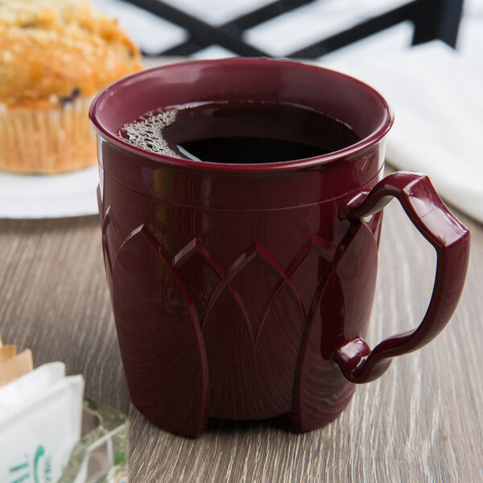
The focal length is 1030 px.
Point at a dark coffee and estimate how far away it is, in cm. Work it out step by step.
Position in the image: (238, 132)
Edge pixels: (119, 130), (356, 135)
Size in pixels = √((356 - 119)² + (135 - 130)²) = 237 px
Real size ≈ 7.6 cm
Distance = focal length × real size / size in pixels = 1030 × 7.6 / 237 = 33.0 cm
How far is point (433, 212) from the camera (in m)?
0.281
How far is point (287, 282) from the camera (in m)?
0.296
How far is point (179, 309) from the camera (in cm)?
30.3
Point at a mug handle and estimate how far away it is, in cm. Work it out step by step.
Position in the image: (445, 274)
Edge pixels: (379, 376), (427, 178)
Size in pixels = √((427 - 379)² + (376 - 178)²) = 204 px
Real size ≈ 5.6 cm
Distance = focal length × real size / size in pixels = 1030 × 5.6 / 204 = 28.3 cm
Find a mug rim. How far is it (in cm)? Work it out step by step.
Position in the image: (241, 166)
Edge pixels: (88, 113), (390, 127)
Size in pixels = √((390 - 88)² + (127 - 113)²) = 302 px
Real size ≈ 8.4 cm
Distance = focal length × real size / size in pixels = 1030 × 8.4 / 302 = 28.6 cm
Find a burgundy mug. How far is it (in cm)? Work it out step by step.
Position in the image: (258, 251)
Edge pixels: (225, 61), (296, 428)
Size in pixels = √((296 - 225)² + (428 - 61)²) = 374 px
Real size ≈ 10.9 cm
Distance = focal length × real size / size in pixels = 1030 × 10.9 / 374 = 30.0 cm
